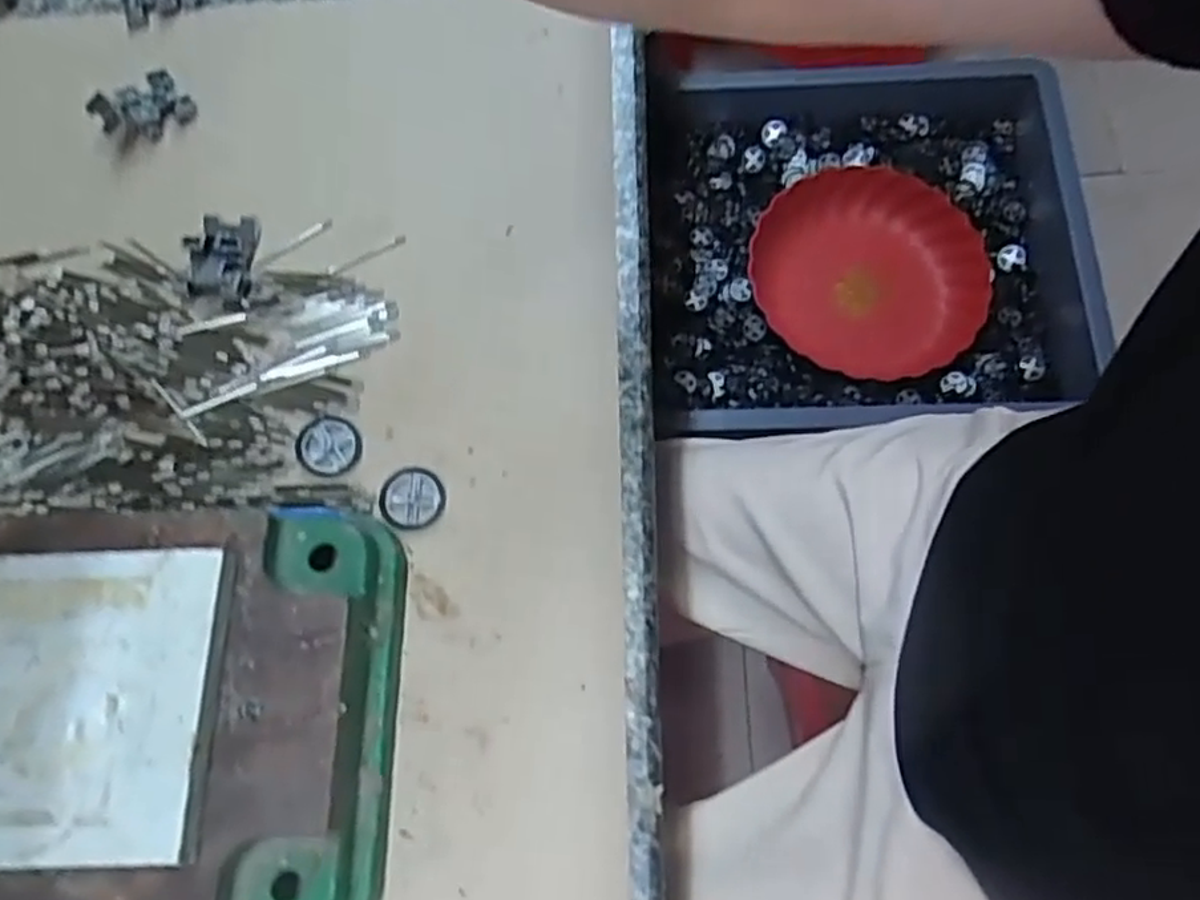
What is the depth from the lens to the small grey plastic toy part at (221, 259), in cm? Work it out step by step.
Edge pixels: (222, 218), (222, 302)
Actual size across the line of sight ≈ 4.0 cm
Apparent size = 302 − 218 = 84 px
Focal length ≈ 860 px
Depth = focal length × actual size ÷ apparent size = 860 × 4.0 ÷ 84 = 41.0 cm
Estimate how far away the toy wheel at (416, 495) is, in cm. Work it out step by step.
Edge pixels: (377, 500), (447, 500)
Actual size across the line of sight ≈ 3.0 cm
Apparent size = 447 − 377 = 70 px
Depth = focal length × actual size ÷ apparent size = 860 × 3.0 ÷ 70 = 36.9 cm
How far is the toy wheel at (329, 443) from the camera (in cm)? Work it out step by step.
Edge pixels: (294, 447), (363, 447)
Actual size across the line of sight ≈ 3.0 cm
Apparent size = 363 − 294 = 69 px
Depth = focal length × actual size ÷ apparent size = 860 × 3.0 ÷ 69 = 37.4 cm
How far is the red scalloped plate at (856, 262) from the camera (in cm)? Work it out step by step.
Edge pixels: (749, 275), (992, 275)
Actual size across the line of sight ≈ 25.5 cm
Apparent size = 992 − 749 = 243 px
Depth = focal length × actual size ÷ apparent size = 860 × 25.5 ÷ 243 = 90.2 cm
